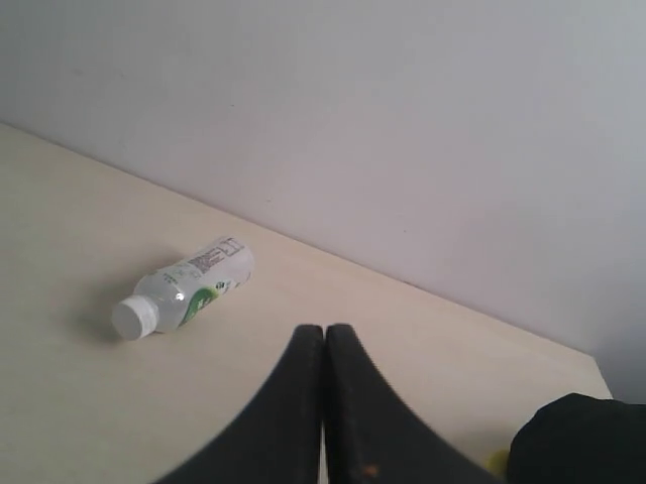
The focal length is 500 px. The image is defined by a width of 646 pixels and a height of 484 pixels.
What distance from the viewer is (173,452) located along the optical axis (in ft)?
1.367

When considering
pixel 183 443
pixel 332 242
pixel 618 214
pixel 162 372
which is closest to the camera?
pixel 183 443

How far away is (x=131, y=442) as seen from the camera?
0.412 meters

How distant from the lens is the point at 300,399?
8.3cm

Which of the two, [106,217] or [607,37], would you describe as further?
[106,217]

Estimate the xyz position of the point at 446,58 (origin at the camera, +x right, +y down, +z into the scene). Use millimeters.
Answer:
(158, -207, 632)

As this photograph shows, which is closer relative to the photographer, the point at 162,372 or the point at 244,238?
the point at 162,372

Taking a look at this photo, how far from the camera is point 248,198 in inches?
30.81

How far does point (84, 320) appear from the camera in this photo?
507 millimetres

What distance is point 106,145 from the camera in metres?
0.795

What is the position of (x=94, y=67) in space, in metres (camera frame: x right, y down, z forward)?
(-0.335, -0.230, 0.740)

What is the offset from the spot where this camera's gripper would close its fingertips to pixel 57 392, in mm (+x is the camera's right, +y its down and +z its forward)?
(-225, 113, 308)

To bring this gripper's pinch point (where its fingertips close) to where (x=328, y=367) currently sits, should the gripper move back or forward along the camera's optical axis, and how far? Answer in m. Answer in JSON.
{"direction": "back", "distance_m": 0.023}

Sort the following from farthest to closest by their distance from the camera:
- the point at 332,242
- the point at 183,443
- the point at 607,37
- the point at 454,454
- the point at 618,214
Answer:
the point at 332,242 → the point at 618,214 → the point at 607,37 → the point at 183,443 → the point at 454,454

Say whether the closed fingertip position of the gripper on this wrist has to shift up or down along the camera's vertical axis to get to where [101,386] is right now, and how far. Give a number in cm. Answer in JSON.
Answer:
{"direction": "down", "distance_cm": 11.4}

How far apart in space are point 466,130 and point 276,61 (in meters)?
0.274

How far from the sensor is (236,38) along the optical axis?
677 mm

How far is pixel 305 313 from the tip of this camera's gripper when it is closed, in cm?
52.1

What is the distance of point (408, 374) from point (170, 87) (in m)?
0.517

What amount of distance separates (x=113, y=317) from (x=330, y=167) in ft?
1.212

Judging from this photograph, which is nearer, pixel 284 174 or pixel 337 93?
pixel 337 93

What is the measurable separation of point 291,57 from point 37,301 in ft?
1.389

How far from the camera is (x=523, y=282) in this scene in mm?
748

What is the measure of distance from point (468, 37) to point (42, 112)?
25.48 inches

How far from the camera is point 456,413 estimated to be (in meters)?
0.568

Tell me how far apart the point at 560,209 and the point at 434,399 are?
0.317 meters

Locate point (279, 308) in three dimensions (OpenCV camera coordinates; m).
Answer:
(-0.053, 0.108, 0.626)
